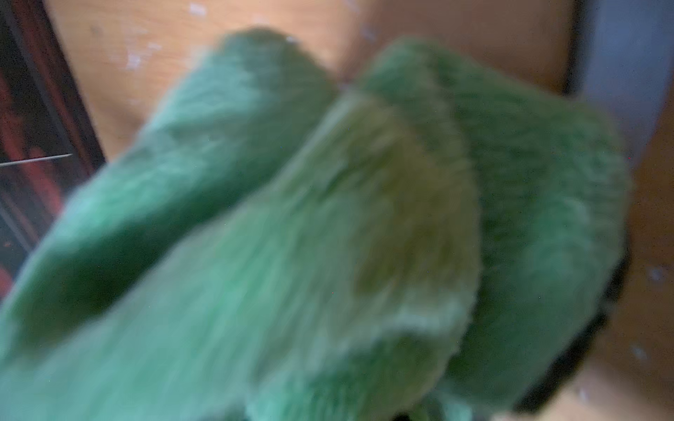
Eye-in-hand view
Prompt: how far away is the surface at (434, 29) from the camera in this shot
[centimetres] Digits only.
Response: 7.0

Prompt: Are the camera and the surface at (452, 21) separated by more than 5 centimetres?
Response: yes

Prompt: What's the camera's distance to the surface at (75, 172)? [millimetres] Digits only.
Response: 500

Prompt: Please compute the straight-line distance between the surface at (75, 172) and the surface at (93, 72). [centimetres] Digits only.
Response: 31.0

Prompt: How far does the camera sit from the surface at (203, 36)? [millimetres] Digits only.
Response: 138

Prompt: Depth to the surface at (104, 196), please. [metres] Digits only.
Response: 0.053

